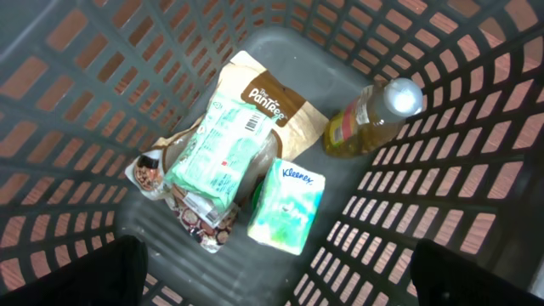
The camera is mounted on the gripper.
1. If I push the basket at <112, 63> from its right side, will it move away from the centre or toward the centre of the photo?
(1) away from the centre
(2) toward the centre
1
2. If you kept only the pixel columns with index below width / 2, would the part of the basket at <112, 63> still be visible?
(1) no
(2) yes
2
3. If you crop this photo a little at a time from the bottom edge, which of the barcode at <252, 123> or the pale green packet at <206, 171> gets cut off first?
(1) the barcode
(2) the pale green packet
2
